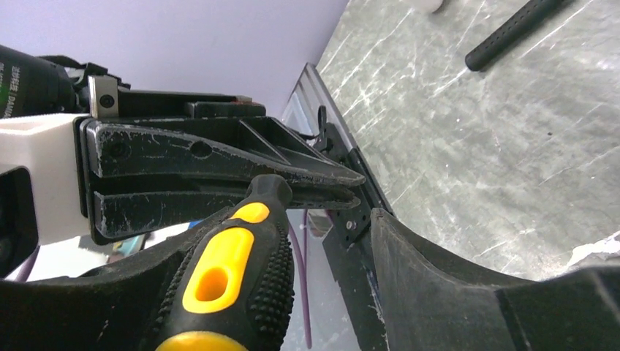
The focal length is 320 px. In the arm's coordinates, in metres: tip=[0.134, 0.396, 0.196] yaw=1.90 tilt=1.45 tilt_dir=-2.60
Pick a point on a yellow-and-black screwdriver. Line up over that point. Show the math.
Yellow-and-black screwdriver: at (229, 316)
Spot straight below the gripper: (524, 254)
Gap right in the picture ≈ 0.061 m (measured parallel to the ground, though from here the point appears left of the landing spot)
Gap up in the picture ≈ -0.047 m
Picture right, in the arm's axes = (cos(yaw), sin(yaw)) = (cos(1.90), sin(1.90)) = (-0.323, 0.946)
Picture up, in the arm's axes = (-sin(yaw), cos(yaw)) = (-0.946, -0.323)
Move = gap right × picture right + gap up × picture up = 0.061 × (-0.323, 0.946) + (-0.047) × (-0.946, -0.323) = (0.025, 0.073) m
Goal = tip + move = (0.134, 0.396) + (0.025, 0.073) = (0.159, 0.469) m
Distance to move = √(0.025² + 0.073²) = 0.077 m
Already lined up (within 0.02 m)? 0.077 ≥ 0.02, so no
